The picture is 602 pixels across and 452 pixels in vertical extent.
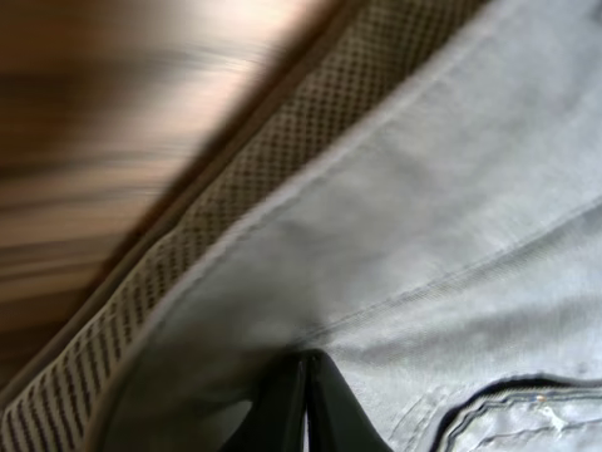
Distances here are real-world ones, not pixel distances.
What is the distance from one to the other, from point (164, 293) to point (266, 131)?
0.034 metres

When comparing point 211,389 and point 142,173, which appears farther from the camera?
point 211,389

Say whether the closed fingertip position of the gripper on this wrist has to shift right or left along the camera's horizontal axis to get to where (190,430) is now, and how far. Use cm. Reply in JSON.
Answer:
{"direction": "left", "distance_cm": 2.5}

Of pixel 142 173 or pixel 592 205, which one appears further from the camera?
pixel 592 205

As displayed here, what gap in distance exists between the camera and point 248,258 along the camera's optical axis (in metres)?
0.078

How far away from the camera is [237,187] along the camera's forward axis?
0.073m

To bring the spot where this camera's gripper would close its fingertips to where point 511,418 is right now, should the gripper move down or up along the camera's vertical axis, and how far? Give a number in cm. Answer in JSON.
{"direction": "down", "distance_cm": 3.8}

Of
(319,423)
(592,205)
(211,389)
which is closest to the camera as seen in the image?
(319,423)

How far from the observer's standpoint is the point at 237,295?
0.265 feet

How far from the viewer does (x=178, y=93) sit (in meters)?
0.064

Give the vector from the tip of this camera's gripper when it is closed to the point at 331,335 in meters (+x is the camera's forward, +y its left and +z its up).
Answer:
(0.002, -0.007, 0.008)

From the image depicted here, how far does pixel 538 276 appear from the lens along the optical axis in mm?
126

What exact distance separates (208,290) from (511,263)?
0.088 meters

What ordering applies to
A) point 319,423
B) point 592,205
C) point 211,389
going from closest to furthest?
1. point 319,423
2. point 211,389
3. point 592,205

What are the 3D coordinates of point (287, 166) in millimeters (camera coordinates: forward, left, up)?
(75, 2, 11)

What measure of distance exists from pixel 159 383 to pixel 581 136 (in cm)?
12.1

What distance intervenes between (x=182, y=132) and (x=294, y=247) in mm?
31

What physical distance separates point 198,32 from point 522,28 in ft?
0.223

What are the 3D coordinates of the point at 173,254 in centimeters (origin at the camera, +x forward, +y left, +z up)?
(7.3, 2.3, -0.5)

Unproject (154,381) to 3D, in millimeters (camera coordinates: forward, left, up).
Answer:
(80, 29, -31)

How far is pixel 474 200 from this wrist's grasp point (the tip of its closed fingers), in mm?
59

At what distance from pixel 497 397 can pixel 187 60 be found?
0.151m

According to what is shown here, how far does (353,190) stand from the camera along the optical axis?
0.083 m

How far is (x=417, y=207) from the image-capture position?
0.092 meters

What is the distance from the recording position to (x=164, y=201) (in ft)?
0.233

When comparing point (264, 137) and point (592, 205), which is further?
point (592, 205)

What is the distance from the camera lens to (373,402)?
11.6cm
